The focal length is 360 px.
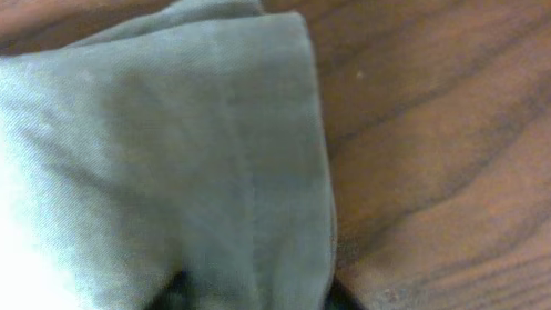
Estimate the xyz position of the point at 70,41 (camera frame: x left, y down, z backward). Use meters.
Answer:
(0.055, -0.030, -0.093)

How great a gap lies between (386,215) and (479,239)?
0.083 feet

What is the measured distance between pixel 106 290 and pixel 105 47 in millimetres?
62

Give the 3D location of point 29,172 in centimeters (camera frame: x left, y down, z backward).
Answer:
(6.3, 0.5, -8.8)

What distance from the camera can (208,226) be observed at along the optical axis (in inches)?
3.51

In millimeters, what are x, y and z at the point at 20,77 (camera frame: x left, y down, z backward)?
(64, -20, -86)

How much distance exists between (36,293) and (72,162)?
0.038 meters

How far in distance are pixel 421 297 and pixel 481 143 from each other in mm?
43

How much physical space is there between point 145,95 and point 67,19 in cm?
3.2

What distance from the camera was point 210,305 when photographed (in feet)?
0.298

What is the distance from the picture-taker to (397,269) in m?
0.098

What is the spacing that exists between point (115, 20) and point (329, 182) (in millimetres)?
70

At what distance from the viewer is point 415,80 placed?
0.095 m

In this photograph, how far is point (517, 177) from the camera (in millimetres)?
97

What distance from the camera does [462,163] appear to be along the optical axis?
0.096 meters

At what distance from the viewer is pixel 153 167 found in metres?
0.088

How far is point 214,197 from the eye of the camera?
8.9cm

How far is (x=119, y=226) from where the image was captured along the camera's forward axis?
3.47 inches
